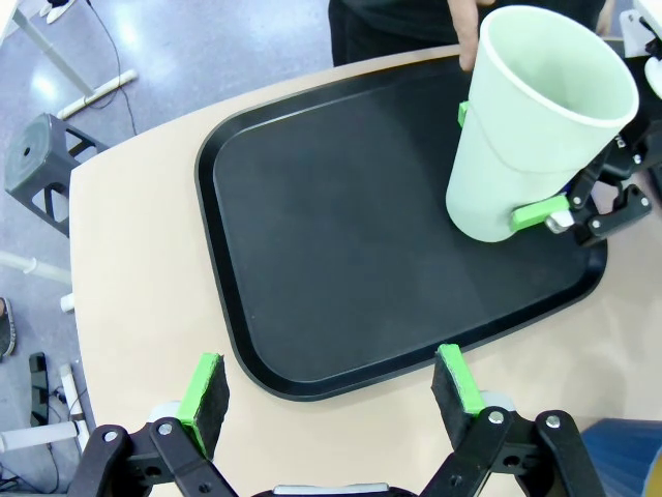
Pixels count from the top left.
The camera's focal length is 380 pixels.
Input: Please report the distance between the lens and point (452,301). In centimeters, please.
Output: About 29.0 centimeters
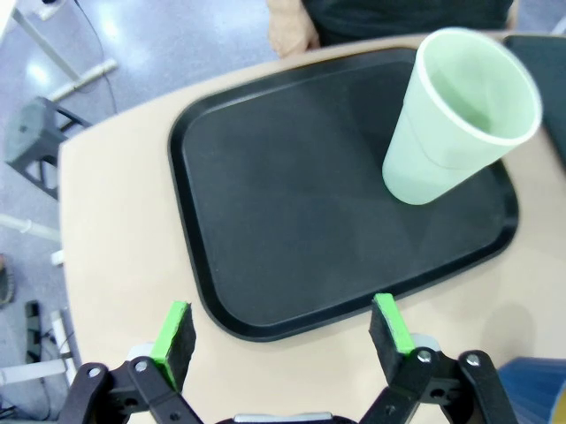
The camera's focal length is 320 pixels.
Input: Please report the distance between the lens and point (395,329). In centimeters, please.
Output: About 10.8 centimeters
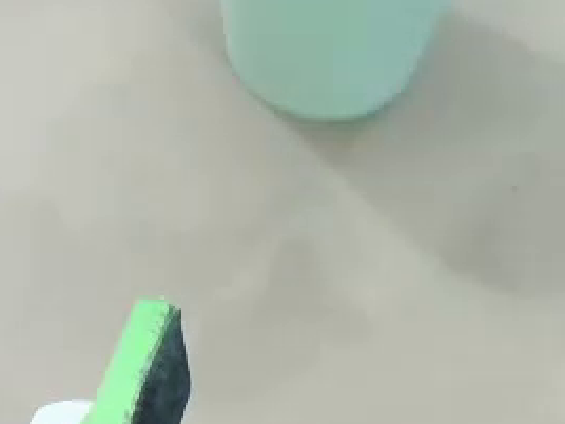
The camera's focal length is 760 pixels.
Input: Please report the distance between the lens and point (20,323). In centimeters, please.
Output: About 20.8 centimeters
